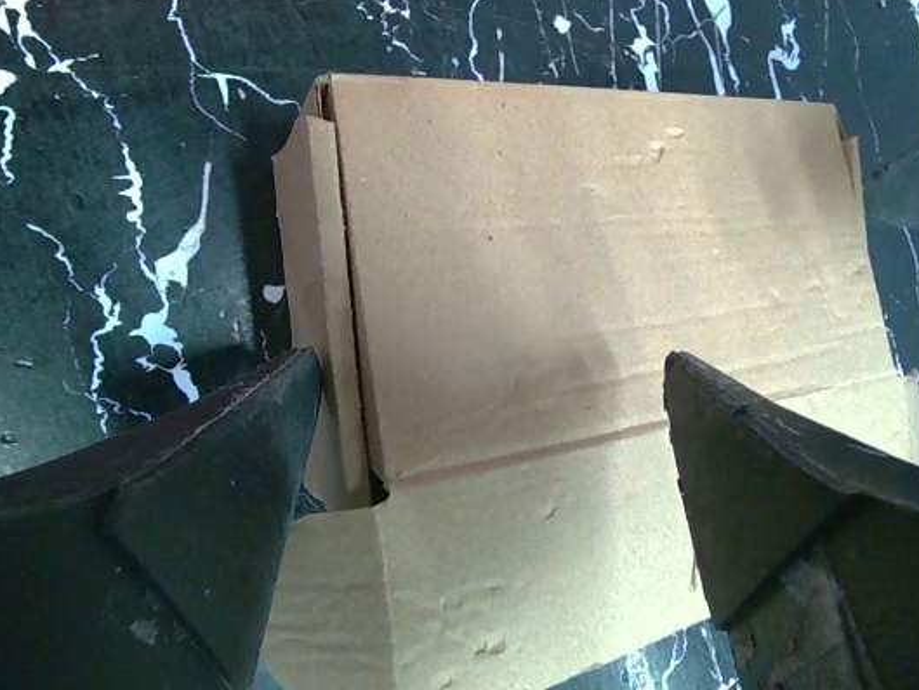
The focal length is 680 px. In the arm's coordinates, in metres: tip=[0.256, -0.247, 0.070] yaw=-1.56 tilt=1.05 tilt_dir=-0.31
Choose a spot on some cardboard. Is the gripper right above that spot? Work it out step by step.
Cardboard: at (506, 251)
Where the gripper would land: (487, 367)
Error right in the image ~ 0.006 m
Error up in the image ~ 0.027 m
Image right, in the arm's axes = (cos(yaw), sin(yaw)) = (cos(-1.56), sin(-1.56)) = (0.011, -1.000)
Image up, in the arm's axes = (-sin(yaw), cos(yaw)) = (1.000, 0.011)
Move = error right * image right + error up * image up = 0.006 * (0.011, -1.000) + 0.027 * (1.000, 0.011) = (0.027, -0.006) m
New position = tip + move = (0.256, -0.247) + (0.027, -0.006) = (0.283, -0.253) m
Distance to move = sqrt(0.027**2 + (-0.006)**2) = 0.028 m
Lined up (within 0.02 m)? 0.028 >= 0.02, so no
